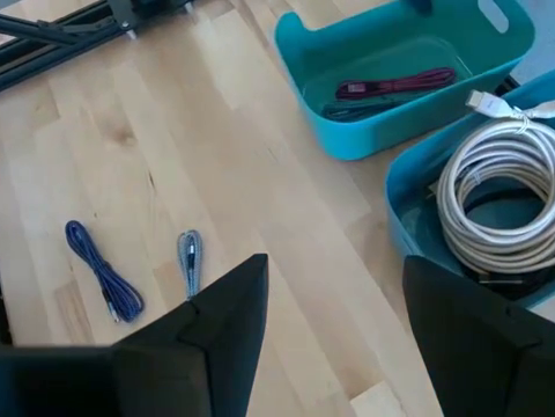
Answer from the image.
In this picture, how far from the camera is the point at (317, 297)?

17.4 in

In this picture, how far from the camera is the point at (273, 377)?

16.4 in

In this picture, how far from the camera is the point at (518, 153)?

14.9 in

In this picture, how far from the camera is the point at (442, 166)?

16.6 in

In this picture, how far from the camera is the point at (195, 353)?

2.2 in

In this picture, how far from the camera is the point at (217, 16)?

24.9 in

